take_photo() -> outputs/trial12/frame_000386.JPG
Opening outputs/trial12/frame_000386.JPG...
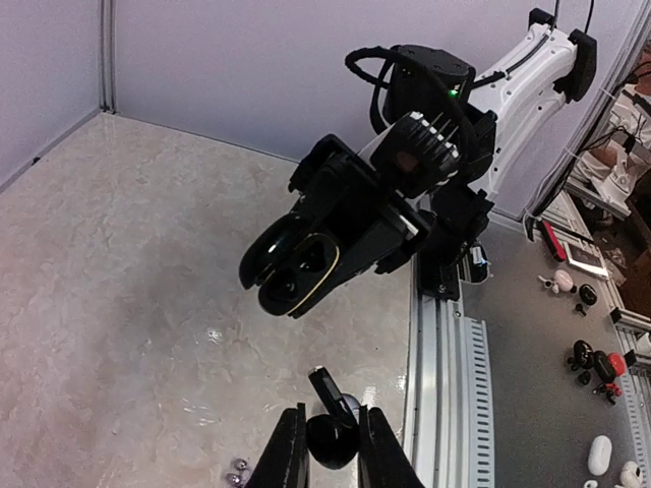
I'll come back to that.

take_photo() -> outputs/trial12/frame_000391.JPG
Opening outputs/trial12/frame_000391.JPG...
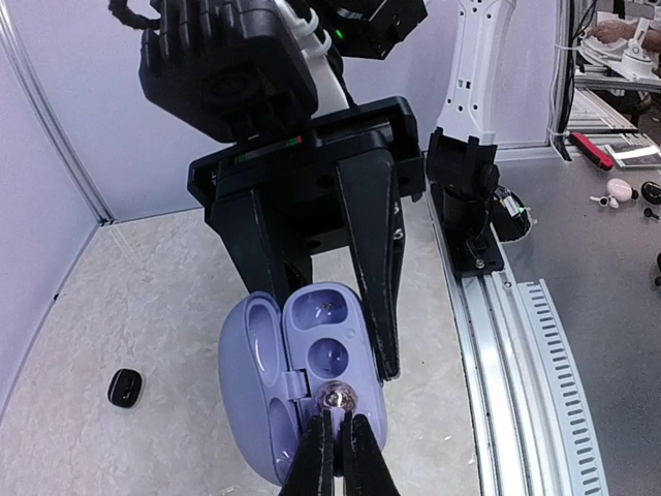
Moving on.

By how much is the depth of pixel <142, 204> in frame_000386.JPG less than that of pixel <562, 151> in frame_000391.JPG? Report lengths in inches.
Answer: 3.4 inches
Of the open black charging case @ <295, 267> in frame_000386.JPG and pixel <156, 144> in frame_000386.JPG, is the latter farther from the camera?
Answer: Yep
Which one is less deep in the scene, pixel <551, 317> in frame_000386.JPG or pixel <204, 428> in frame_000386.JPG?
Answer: Pixel <204, 428> in frame_000386.JPG
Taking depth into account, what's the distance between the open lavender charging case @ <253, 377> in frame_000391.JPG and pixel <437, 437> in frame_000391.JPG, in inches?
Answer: 11.4 inches
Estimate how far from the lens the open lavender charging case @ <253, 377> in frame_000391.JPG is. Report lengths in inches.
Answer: 3.9 inches
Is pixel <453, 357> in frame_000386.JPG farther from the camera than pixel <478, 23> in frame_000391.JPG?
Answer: Yep
